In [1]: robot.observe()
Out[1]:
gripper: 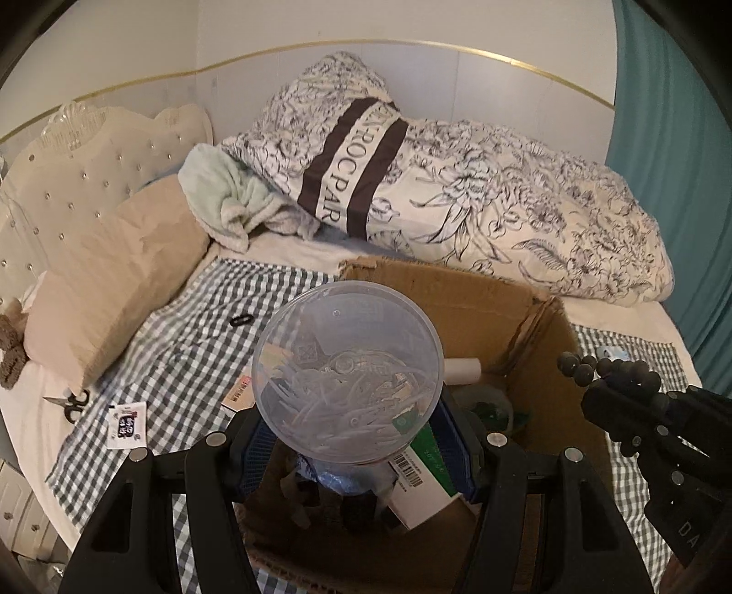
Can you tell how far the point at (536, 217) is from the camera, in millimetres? Looks like 426 mm.
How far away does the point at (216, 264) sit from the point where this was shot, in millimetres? Depth: 507 mm.
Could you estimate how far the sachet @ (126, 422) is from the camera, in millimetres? It's roughly 244 mm from the lens.
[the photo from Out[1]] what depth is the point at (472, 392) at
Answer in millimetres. That's 292 mm.
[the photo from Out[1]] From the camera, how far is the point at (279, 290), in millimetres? Somewhere near 454 mm.
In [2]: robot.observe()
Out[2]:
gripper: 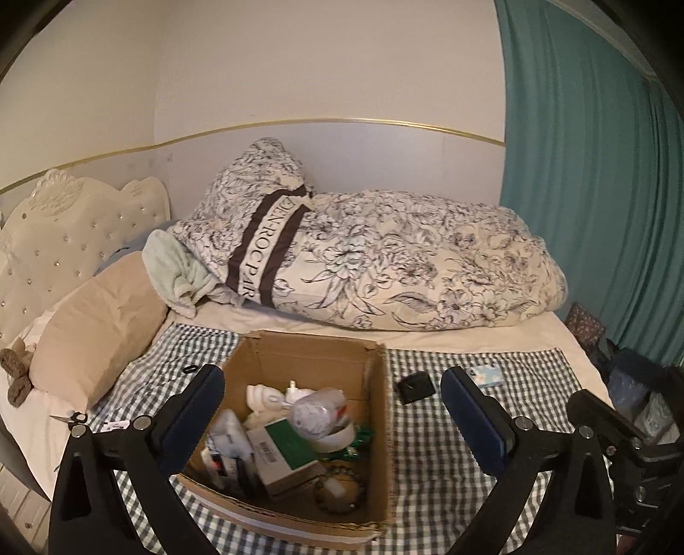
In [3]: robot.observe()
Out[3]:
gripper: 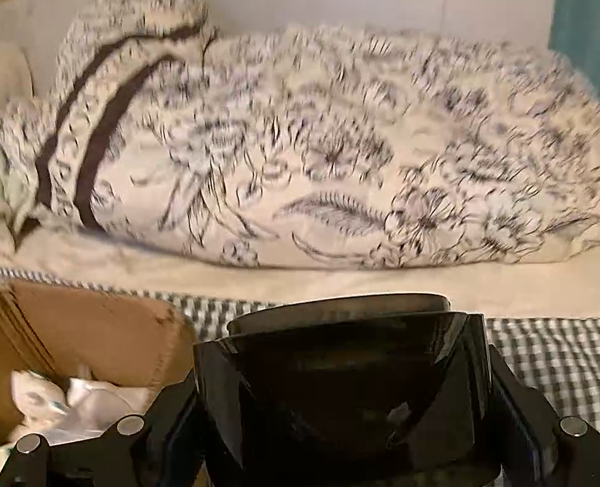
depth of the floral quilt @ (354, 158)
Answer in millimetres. Depth: 475 mm.
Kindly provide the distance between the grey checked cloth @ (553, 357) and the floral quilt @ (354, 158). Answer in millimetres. Somewhere around 341 mm.
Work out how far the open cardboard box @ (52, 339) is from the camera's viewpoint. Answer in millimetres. Around 326 mm.
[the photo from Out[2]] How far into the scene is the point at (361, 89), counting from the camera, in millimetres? Estimated at 979 mm.
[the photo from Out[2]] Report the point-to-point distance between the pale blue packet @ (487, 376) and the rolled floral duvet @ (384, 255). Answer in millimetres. approx 376 mm
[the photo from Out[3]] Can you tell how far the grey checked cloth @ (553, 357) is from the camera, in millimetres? Depth: 344 mm.
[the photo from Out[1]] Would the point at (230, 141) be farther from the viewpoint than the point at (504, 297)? Yes
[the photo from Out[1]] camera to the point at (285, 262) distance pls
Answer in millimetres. Maybe 540 mm.
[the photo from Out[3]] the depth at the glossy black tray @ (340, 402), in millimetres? Depth: 77 mm.
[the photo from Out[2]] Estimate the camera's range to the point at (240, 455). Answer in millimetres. Around 246 mm.
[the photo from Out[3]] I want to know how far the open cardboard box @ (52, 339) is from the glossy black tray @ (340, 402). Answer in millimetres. roughly 368 mm
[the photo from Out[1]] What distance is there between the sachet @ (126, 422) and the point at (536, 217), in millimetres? It's about 720 mm.
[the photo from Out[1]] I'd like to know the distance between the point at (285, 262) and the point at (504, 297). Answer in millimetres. Somewhere around 411 mm.
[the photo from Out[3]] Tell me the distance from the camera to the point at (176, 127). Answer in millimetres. Maybe 476 mm.
